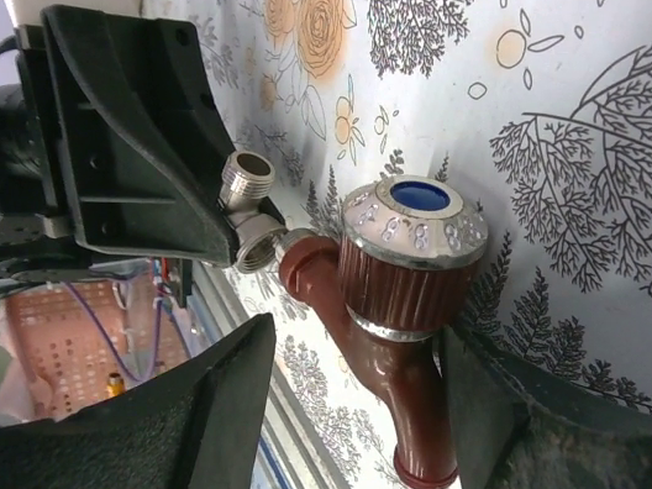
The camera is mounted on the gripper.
The distance from the fingertips to the faucet near [383, 288] is 28 mm.
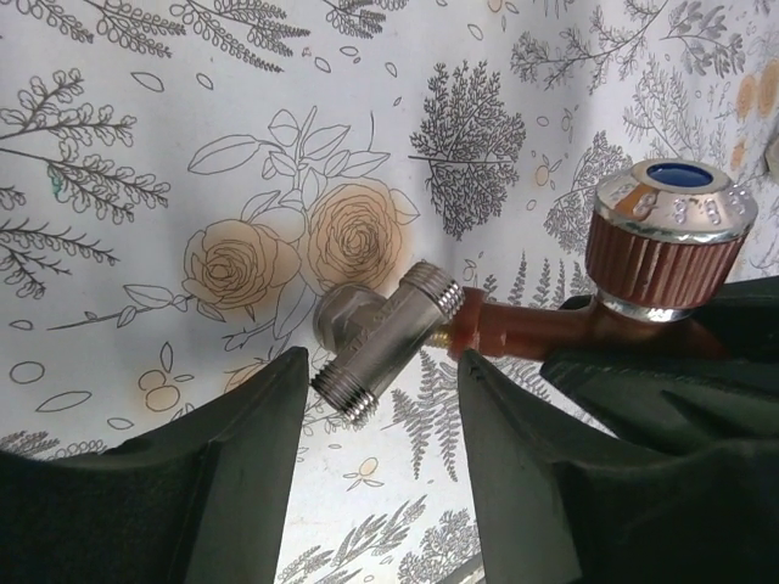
The distance from the fingertips to the silvery T-shaped fitting near [393, 327] is 15 mm.
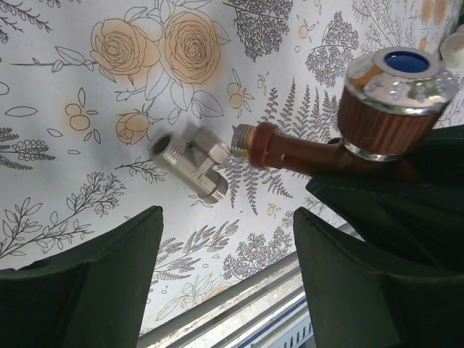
The distance from the fingertips to the silvery T-shaped fitting near [192, 159] is 41 mm.
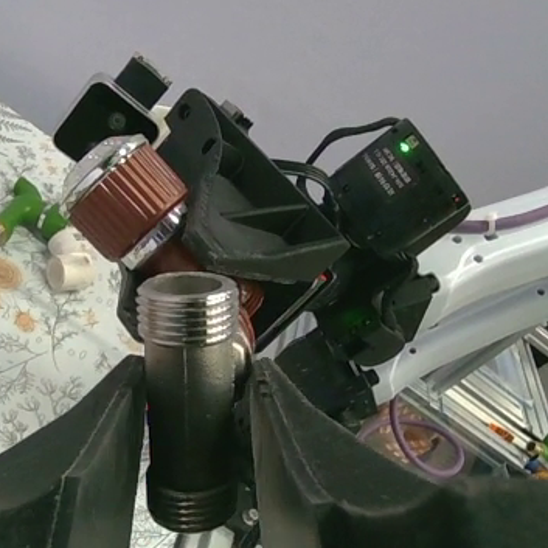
The distance from the fingertips to the dark threaded tube near [187, 308] is 36 mm.
